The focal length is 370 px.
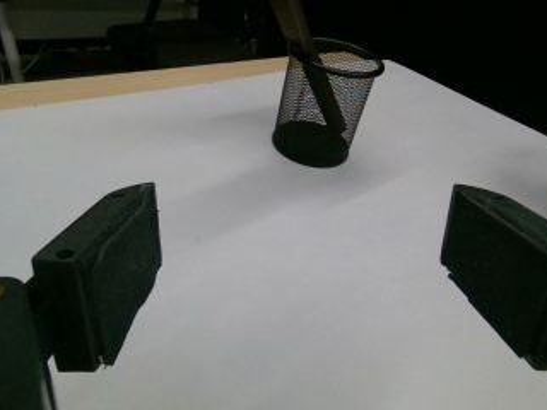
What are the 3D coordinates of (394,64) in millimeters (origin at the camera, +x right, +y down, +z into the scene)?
(224, -262, 683)

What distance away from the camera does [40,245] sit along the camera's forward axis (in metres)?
0.241

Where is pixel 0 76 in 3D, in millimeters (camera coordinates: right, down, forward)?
(-1153, -546, 1572)

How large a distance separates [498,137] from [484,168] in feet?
0.374

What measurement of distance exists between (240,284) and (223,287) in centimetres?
1.2

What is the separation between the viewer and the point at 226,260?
0.260 metres

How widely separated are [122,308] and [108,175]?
25.1 centimetres

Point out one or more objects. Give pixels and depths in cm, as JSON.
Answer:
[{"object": "cup", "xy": [325, 103], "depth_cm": 32.6}]

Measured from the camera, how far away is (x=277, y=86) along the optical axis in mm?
506

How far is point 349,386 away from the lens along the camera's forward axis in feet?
0.676

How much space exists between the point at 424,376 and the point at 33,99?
453 millimetres

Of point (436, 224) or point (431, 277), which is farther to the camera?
point (436, 224)

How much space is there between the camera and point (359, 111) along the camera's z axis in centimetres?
34.6

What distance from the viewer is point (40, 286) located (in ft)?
0.227

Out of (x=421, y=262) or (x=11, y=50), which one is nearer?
(x=421, y=262)

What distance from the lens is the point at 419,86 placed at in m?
0.615

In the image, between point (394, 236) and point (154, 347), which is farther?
point (394, 236)

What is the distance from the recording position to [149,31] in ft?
3.210
